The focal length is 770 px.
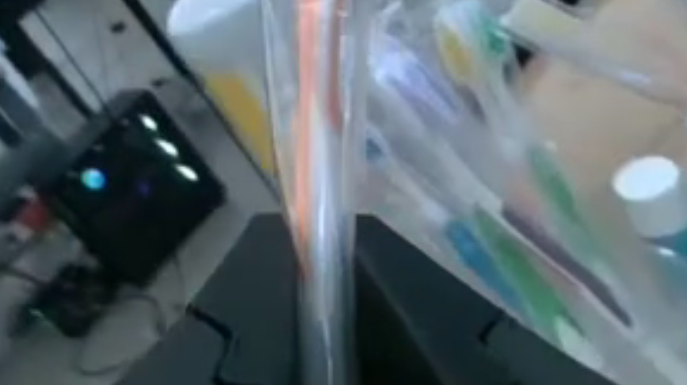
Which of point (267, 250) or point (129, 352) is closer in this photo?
point (267, 250)

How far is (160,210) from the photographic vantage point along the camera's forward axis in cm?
253.6

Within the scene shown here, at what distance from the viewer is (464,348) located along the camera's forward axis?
7.1 centimetres

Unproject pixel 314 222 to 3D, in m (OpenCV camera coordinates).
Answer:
(-0.004, 0.004, 0.097)

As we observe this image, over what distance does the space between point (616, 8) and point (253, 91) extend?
347 mm

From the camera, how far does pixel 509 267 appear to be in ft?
0.95

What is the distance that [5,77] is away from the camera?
2.44m

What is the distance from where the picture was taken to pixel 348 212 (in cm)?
9.9

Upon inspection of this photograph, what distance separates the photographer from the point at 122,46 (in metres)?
3.50

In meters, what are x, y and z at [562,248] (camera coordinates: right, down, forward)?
(0.075, 0.019, 0.284)

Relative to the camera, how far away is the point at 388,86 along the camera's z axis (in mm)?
264

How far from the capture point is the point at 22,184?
8.022ft

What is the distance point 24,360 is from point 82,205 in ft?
1.95

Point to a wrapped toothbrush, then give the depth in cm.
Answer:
(300, 32), 10.5 cm

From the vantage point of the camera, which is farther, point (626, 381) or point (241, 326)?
point (626, 381)

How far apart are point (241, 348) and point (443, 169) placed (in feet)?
0.71

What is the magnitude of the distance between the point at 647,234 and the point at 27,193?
253.4 cm

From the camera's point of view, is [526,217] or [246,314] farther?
[526,217]
